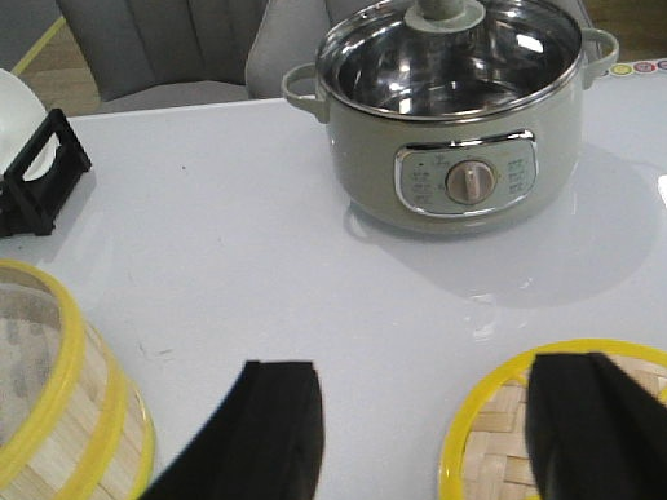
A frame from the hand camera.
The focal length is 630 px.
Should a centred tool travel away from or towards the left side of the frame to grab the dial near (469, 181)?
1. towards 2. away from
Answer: 2
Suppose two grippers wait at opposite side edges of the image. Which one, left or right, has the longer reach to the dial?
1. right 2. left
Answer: 2
